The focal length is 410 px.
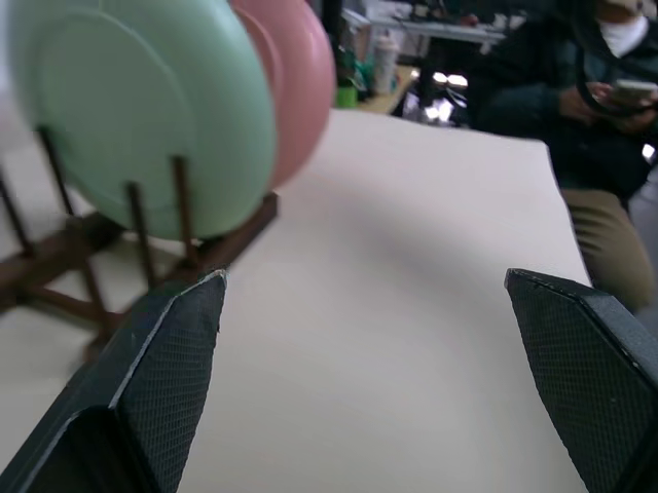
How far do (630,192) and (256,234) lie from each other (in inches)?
37.20

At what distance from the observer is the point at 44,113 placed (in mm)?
266

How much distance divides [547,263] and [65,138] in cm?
39.0

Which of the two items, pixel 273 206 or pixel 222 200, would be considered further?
pixel 273 206

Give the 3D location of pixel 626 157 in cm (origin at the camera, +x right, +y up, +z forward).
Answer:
(66.0, 20.4, 89.9)

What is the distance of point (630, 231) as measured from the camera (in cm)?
87.6

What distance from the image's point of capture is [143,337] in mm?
65

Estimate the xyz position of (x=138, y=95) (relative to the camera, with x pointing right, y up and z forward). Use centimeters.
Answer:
(-11.4, 9.1, 23.7)

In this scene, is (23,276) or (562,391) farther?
(23,276)

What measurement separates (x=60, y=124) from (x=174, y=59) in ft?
0.365

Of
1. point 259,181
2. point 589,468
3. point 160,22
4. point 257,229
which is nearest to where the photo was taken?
point 589,468

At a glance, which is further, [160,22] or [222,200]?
[222,200]

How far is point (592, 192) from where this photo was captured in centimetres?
91.9

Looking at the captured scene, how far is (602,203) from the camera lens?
35.69 inches

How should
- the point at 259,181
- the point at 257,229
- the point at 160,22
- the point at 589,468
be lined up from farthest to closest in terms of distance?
the point at 257,229
the point at 259,181
the point at 160,22
the point at 589,468

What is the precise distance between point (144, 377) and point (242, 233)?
0.908 feet

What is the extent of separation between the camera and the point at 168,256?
0.309 meters

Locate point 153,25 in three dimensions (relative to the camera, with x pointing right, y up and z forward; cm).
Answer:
(-9.3, 11.8, 21.0)

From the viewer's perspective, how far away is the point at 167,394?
0.068 m

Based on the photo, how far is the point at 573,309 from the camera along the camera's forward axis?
0.074 metres

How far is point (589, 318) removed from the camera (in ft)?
0.232

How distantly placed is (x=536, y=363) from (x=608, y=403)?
0.070 feet

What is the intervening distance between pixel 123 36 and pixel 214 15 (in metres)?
0.053
